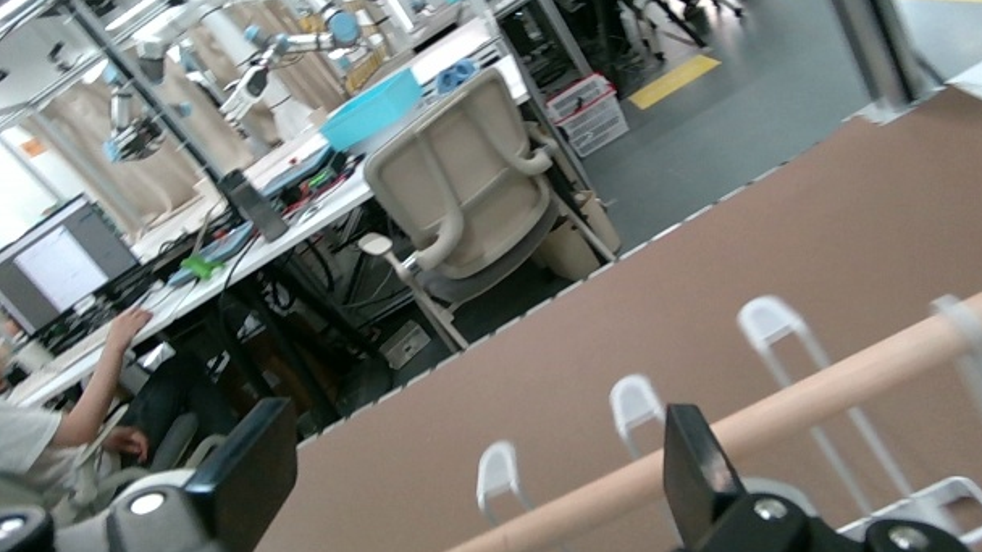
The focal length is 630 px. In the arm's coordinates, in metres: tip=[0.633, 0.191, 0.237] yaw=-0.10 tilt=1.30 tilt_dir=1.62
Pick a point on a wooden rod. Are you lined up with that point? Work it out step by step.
Wooden rod: at (929, 342)
Spot straight below the gripper: below the picture
Gap right in the picture ≈ 0.120 m
Gap up in the picture ≈ 0.029 m
Picture right, in the arm's axes = (cos(yaw), sin(yaw)) = (cos(-0.10), sin(-0.10)) = (0.995, -0.100)
Picture up, in the arm's axes = (-sin(yaw), cos(yaw)) = (0.100, 0.995)
Move = gap right × picture right + gap up × picture up = 0.120 × (0.995, -0.100) + 0.029 × (0.100, 0.995) = (0.122, 0.017) m
Target = tip + move = (0.633, 0.191) + (0.122, 0.017) = (0.755, 0.208) m
Distance to move = √(0.122² + 0.017²) = 0.123 m
Lined up (within 0.02 m)? 0.123 ≥ 0.02, so no
